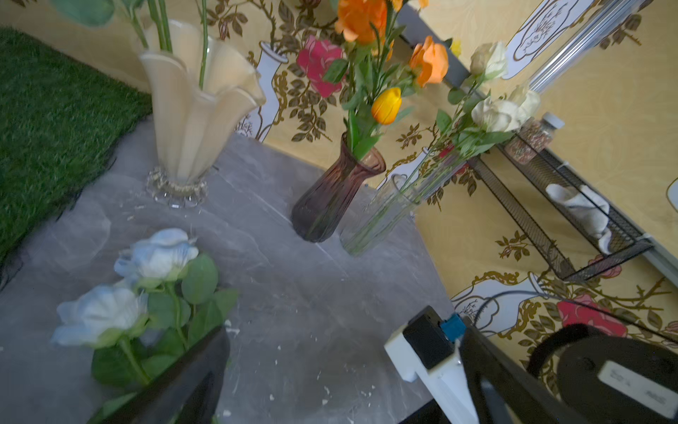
After spinning the image half a turn, is the cream-amber vase on the right-hand side?
Options: yes | no
Answer: yes
In the camera image, if the gripper moves a little to the right, is it moving toward or away from the cream-amber vase?
Options: toward | away from
Answer: away from
